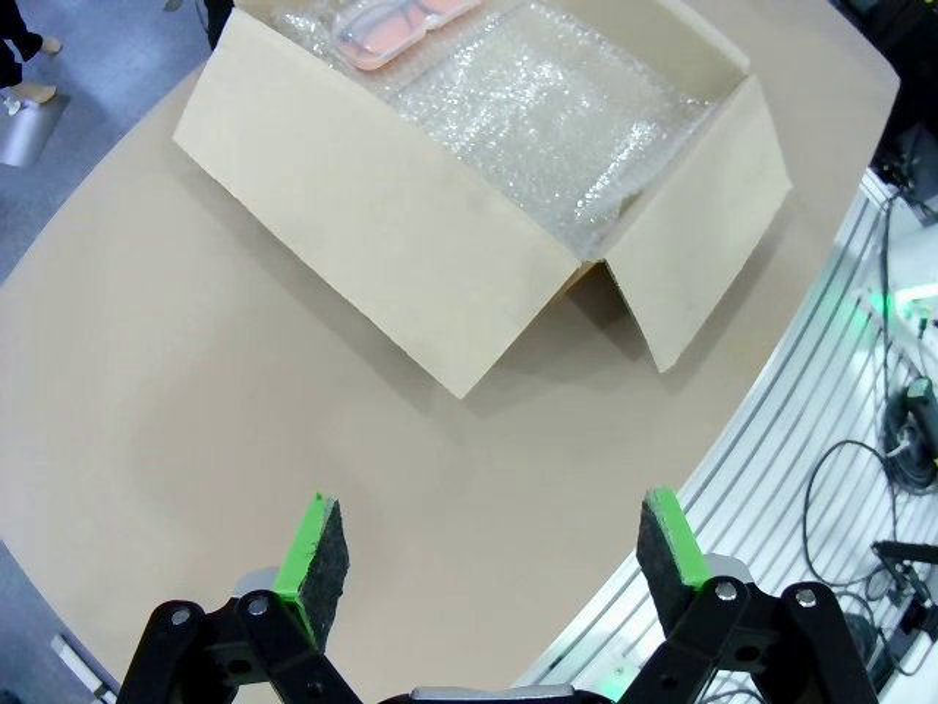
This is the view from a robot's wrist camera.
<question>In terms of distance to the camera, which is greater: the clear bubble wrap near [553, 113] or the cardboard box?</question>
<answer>clear bubble wrap</answer>
